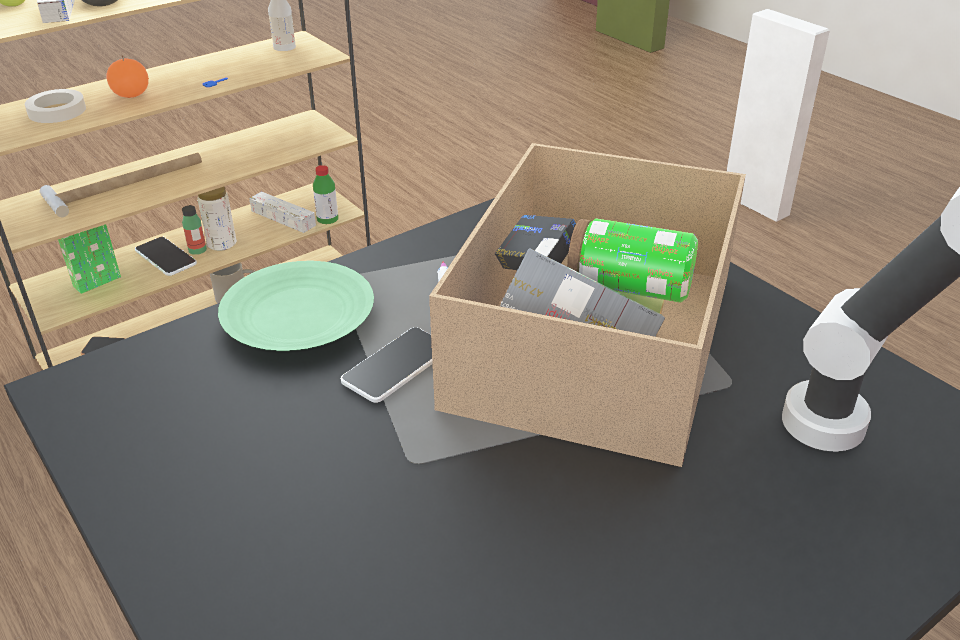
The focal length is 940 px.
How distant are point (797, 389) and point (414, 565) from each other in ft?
1.646

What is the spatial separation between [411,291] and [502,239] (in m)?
0.164

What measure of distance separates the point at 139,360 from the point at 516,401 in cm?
50.8

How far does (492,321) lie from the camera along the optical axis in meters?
1.035

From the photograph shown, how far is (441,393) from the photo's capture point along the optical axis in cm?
112.5

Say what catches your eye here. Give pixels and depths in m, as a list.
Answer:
- plate [295, 305]: 1.316 m
- jar [634, 258]: 1.092 m

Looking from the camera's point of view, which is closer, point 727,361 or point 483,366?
point 483,366

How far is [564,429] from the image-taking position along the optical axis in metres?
1.092

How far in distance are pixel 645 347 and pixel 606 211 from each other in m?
0.421

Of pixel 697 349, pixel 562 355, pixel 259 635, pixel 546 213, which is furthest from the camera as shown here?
pixel 546 213

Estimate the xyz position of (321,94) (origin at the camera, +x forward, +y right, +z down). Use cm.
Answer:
(346.8, -58.4, -83.1)

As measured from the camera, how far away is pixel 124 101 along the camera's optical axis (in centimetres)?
193.0

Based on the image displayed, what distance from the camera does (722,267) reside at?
1.087 m

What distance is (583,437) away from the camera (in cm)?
109.0

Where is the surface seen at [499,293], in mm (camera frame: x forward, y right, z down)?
(1312, 27, -37)

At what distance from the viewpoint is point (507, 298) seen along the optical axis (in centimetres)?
109.1

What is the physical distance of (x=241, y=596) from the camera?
36.63 inches

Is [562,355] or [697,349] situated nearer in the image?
[697,349]
